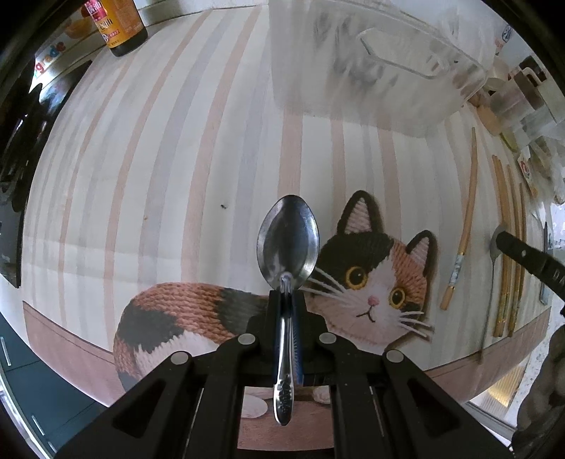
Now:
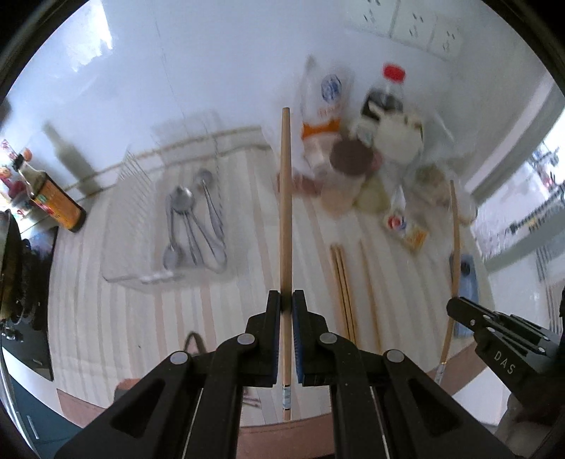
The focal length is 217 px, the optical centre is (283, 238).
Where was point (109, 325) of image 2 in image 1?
[153, 167]
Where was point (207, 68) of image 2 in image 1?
out of view
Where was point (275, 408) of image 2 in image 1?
[448, 343]
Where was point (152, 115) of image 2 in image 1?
out of view
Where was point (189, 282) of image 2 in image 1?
[363, 118]
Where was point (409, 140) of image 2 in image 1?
out of view
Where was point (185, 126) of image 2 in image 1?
out of view
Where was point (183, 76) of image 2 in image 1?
out of view
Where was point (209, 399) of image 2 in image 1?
on the gripper
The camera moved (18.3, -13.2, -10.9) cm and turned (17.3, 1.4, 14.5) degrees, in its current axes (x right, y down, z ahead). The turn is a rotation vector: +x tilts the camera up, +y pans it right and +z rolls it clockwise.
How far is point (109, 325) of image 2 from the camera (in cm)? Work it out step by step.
Match in image 1: (153, 167)
Lens distortion: too large to triangulate
Depth by eye ≈ 25.6 cm
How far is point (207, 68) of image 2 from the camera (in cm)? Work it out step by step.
Match in image 1: out of view, so can't triangulate
Depth by eye ≈ 23.0 cm
